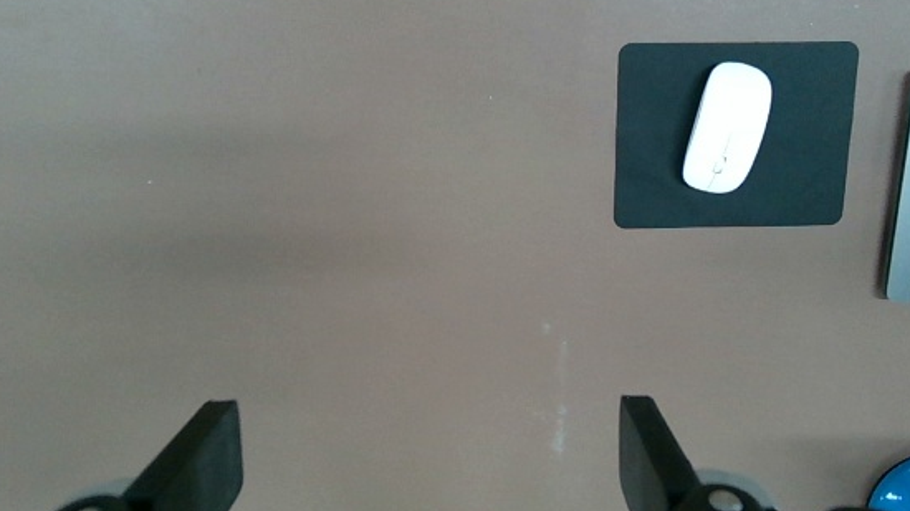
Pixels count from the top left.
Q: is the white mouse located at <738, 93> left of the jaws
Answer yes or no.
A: no
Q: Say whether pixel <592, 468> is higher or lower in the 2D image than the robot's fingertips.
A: lower
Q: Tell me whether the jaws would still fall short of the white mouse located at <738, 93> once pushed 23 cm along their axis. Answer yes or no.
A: yes
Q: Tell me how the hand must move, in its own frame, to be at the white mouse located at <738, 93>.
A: right: 22.9 cm / up: 9.1 cm / forward: 37.4 cm
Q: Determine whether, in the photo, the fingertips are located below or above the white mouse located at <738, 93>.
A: below
